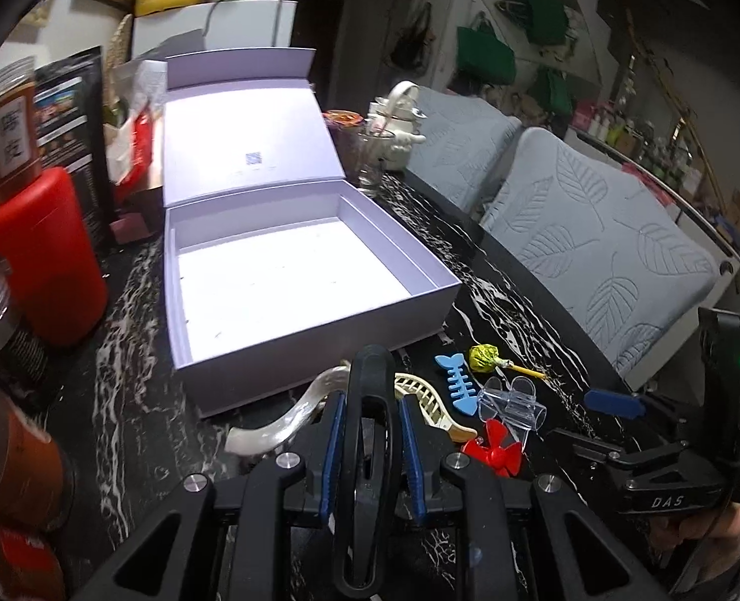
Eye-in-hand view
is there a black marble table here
yep
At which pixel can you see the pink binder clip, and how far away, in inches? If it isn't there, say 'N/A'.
N/A
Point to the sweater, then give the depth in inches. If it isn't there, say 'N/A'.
N/A
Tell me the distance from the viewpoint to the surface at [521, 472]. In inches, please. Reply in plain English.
Looks like 7.3 inches.
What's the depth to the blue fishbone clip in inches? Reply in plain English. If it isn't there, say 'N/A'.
That's 9.0 inches.
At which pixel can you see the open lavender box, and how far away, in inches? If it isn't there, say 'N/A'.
[290, 263], 12.4 inches
